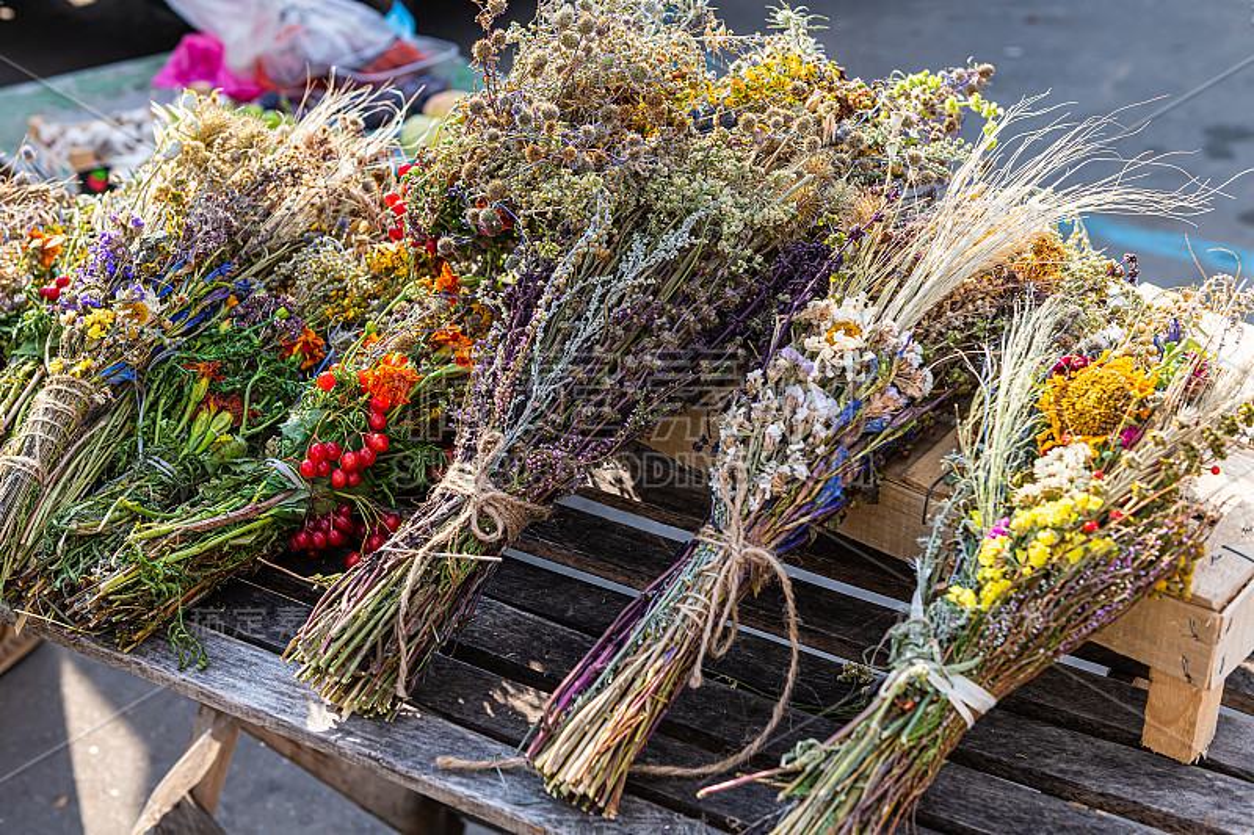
Query: Which is nearer to us in this shot, the yellow flower cluster at pixel <1032, 547> or the pink plastic bag at pixel <204, 69>? Tell me briefly.
Result: The yellow flower cluster sits closer.
Query: For the bouquet wrapped in straw at pixel <822, 439> and the spot at <300, 572>, which is farther from the camera? Tell me briefly.
Result: Probably the spot at <300, 572>.
Query: Depth to the natural twine knot at pixel <726, 619>, please. Tell me briefly.
Result: I'd say 765 mm.
Query: Distance, the spot at <300, 572> to the natural twine knot at pixel <726, 619>? Tell me briefly.
Result: I'd say 298 mm.
Query: distance the bouquet wrapped in straw at pixel <822, 439> and the pink plastic bag at pixel <204, 69>
Tell me briefly.
Result: Straight line: 1379 mm.
Query: Range to the spot at <591, 345>? Tell me briefly.
Result: Estimated at 819 mm.
